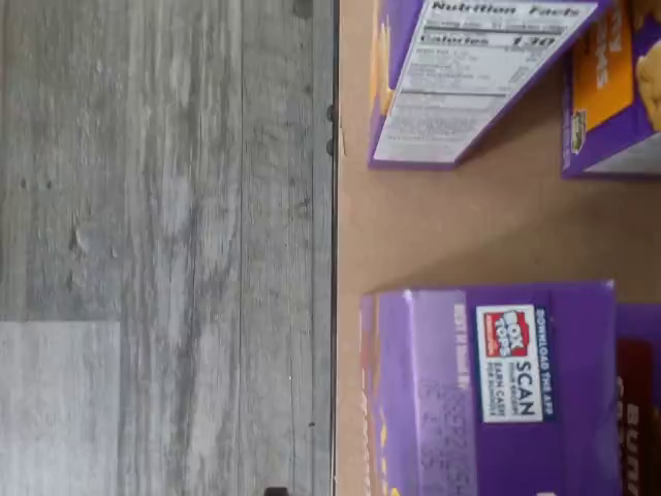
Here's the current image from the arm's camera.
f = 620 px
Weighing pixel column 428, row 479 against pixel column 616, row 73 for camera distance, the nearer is pixel column 428, row 479.
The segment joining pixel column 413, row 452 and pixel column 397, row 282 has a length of 203 mm.
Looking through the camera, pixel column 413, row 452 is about 139 mm away.
